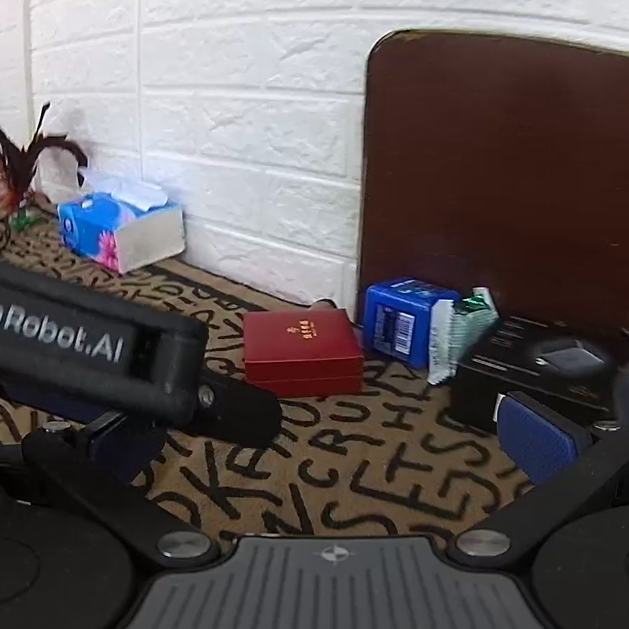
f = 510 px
| width of the red box at column 304, row 352 in scene | 0.08 meters |
| larger camera distance the black box at column 539, row 378 or the green-white packet | The green-white packet |
| the red box at column 304, row 352 vs the blue tissue box at column 119, row 231 nearer | The red box |
| camera depth of the brown board | 0.32 meters |
